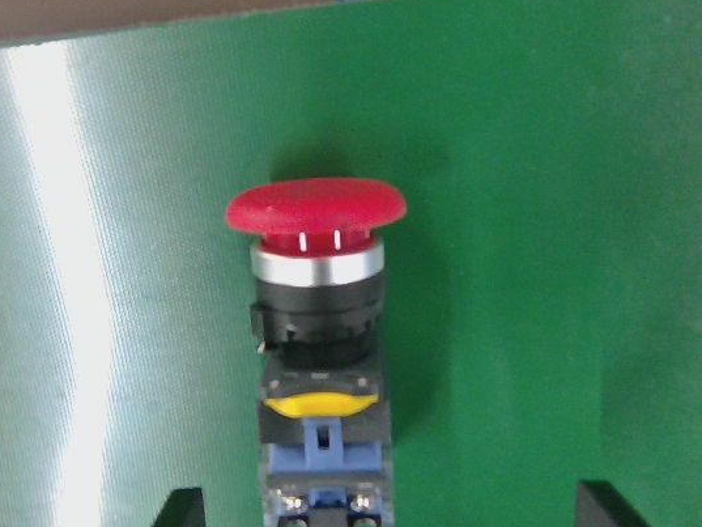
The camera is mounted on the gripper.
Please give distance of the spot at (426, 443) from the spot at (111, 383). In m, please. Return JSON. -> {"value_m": 0.086}
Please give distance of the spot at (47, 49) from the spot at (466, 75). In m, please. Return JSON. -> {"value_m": 0.098}
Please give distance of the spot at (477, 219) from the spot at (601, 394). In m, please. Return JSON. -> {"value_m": 0.059}
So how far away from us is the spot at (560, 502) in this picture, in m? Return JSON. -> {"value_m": 0.168}
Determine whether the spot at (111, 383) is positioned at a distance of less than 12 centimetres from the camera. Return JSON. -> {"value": false}
